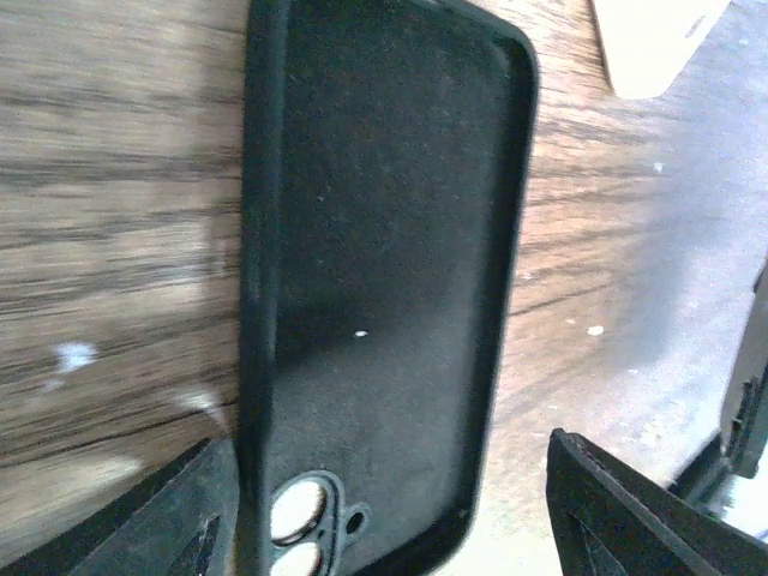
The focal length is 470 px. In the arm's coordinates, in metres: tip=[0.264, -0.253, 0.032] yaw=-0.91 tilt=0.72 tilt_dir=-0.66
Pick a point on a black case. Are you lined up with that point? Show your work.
Black case: at (390, 108)
Where the gripper would land if lowered vertically: (329, 418)
Offset right in the image ≈ 0.019 m
Offset up in the image ≈ 0.070 m
Image right, in the arm's axes = (cos(yaw), sin(yaw)) = (cos(-0.91), sin(-0.91)) = (0.614, -0.790)
Image up, in the arm's axes = (-sin(yaw), cos(yaw)) = (0.790, 0.614)
Move = offset right × image right + offset up × image up = 0.019 × (0.614, -0.790) + 0.070 × (0.790, 0.614) = (0.067, 0.028) m
Target = tip + move = (0.264, -0.253) + (0.067, 0.028) = (0.331, -0.225) m
Distance to move = √(0.067² + 0.028²) = 0.073 m
Lined up (within 0.02 m)? 0.073 ≥ 0.02, so no
